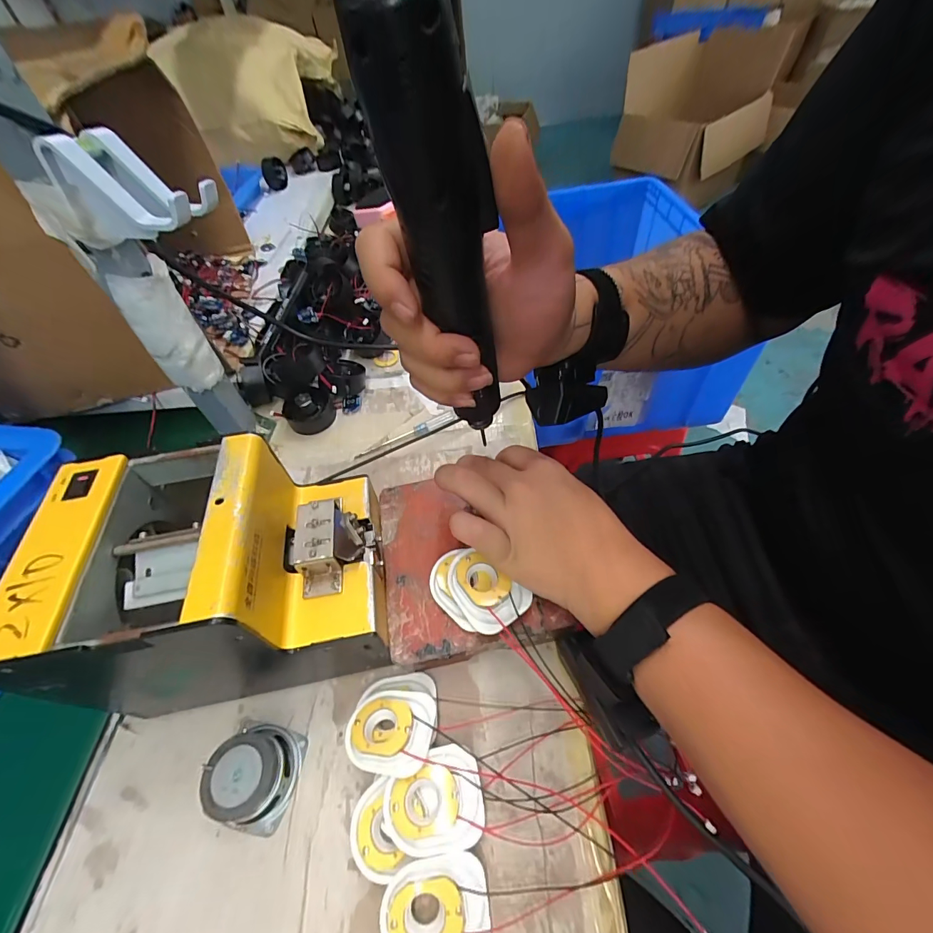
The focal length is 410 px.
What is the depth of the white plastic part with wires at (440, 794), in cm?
24.5
